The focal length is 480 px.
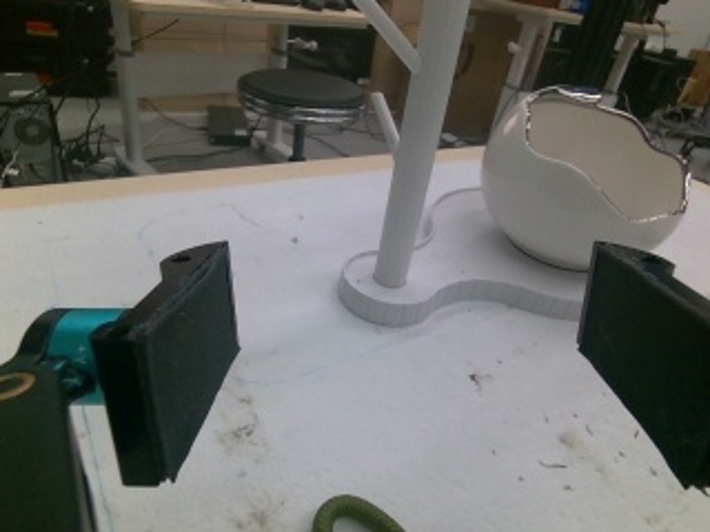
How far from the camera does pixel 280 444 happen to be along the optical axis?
0.196 meters

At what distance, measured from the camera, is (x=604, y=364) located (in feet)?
0.309

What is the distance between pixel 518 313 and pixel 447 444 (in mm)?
120

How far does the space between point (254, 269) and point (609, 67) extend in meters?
1.465

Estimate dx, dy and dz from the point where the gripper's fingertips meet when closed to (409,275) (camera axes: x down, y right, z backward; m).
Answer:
(0.000, 0.020, -0.181)

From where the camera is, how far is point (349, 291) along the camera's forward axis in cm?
27.4

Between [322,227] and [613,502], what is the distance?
0.791 ft

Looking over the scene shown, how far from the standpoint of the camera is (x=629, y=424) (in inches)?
9.21

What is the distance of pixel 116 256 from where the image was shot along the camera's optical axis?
0.287 m

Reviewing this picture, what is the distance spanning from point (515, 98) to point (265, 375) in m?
2.396

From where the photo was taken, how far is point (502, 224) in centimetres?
32.4

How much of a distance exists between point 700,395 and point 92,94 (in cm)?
269.5

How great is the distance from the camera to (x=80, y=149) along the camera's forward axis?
1.738m

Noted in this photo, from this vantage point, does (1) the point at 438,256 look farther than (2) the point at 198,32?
No

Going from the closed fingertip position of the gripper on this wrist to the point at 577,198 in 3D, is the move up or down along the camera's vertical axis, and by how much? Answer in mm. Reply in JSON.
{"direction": "up", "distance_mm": 46}

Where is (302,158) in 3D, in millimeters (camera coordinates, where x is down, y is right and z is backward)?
(-288, -138, -1286)

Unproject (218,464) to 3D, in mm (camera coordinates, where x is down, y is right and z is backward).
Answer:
(76, -52, -184)

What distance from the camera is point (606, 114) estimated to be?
0.348m

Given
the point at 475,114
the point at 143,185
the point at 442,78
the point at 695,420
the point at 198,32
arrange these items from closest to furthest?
the point at 695,420 → the point at 442,78 → the point at 143,185 → the point at 198,32 → the point at 475,114

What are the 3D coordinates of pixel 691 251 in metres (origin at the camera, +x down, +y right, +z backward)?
(-0.013, 0.309, -0.432)

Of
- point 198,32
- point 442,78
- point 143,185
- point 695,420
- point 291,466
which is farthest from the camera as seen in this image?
point 198,32

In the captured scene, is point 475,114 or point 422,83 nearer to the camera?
point 422,83

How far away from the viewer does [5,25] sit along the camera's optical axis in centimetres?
206.7

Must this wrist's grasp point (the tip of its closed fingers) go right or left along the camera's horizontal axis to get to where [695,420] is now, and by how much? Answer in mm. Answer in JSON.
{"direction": "right", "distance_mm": 38}

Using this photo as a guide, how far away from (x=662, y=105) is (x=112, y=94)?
3.739m

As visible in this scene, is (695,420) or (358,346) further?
(358,346)

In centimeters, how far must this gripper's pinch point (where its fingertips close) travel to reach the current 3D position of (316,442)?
11.3
